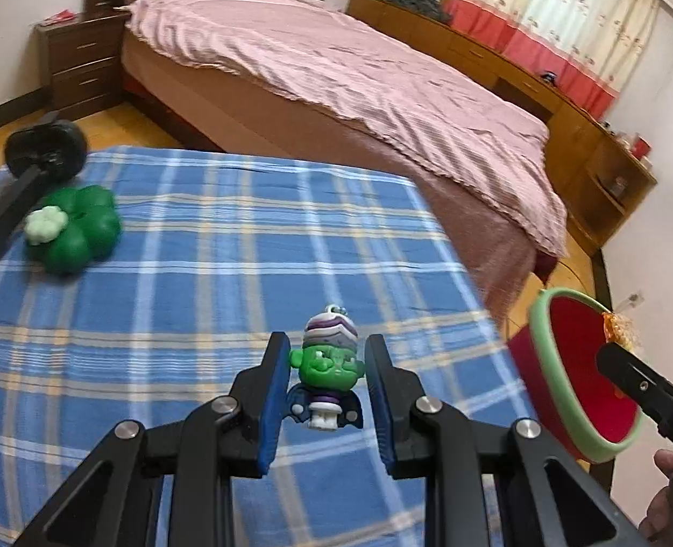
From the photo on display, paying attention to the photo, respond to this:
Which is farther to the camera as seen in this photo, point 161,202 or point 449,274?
point 449,274

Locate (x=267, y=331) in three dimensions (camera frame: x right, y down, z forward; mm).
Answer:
(-51, 43, 239)

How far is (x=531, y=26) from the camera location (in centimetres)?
200.9

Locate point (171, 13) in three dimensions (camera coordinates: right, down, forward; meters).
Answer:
(-0.734, -1.147, 0.993)

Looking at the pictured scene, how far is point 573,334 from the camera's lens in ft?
1.332

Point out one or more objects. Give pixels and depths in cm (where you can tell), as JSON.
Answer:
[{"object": "small green-faced figure toy", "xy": [327, 376], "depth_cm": 11.0}, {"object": "black holder", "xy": [13, 193]}, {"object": "table", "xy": [206, 279], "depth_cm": 24.9}]

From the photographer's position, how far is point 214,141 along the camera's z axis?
41.63 inches

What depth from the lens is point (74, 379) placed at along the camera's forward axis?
6.34 inches

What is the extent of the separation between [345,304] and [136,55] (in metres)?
1.515

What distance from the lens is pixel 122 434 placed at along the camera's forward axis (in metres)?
0.061

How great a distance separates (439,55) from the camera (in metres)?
2.445

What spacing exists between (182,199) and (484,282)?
28.37 inches

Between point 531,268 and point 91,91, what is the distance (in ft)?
6.315

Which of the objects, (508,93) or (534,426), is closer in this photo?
(534,426)

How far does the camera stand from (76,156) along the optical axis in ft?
0.759

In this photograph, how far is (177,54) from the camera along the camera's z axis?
3.027 feet

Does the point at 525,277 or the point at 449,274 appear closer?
the point at 449,274

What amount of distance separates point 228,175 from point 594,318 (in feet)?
1.764
